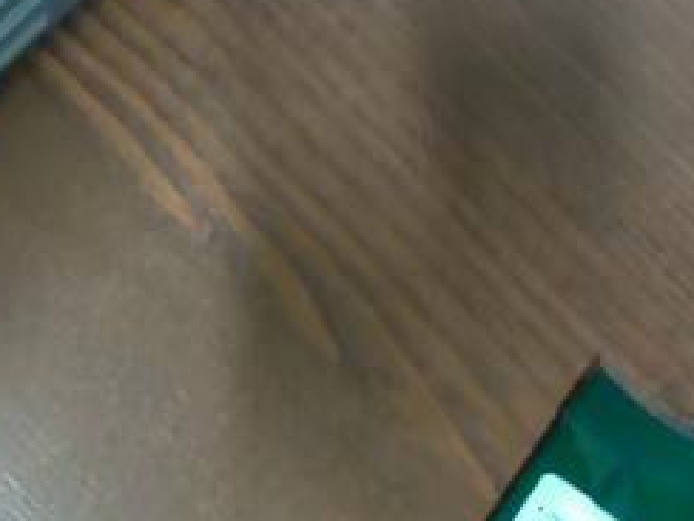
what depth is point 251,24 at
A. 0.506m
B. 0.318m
B.

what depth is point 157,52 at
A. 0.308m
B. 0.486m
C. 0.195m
A.

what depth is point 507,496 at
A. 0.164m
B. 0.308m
B.

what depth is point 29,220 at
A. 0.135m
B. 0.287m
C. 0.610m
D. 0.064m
B.

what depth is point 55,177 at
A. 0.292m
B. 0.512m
A.

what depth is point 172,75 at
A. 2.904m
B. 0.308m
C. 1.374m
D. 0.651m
B.

